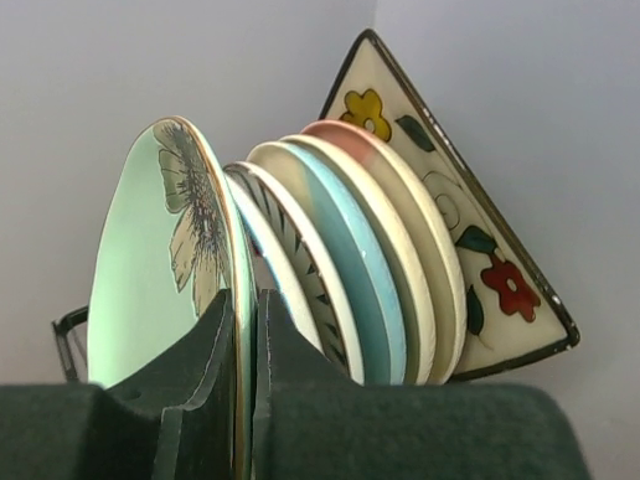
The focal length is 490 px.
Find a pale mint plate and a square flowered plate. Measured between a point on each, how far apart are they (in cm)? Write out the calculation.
Pale mint plate: pixel (166, 259), depth ≈ 22.6 cm
Square flowered plate: pixel (464, 235), depth ≈ 28.4 cm
Gap in the image plane ≈ 16.2 cm
Depth gap = 28.4 - 22.6 = 5.8 cm
Distance = sqrt(gap in the image plane^2 + depth gap^2) = sqrt(16.2^2 + 5.8^2) = 17.2 cm
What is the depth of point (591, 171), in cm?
28.2
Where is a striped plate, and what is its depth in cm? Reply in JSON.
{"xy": [288, 246], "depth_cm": 26.7}
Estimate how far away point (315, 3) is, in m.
0.379
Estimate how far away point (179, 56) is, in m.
0.356
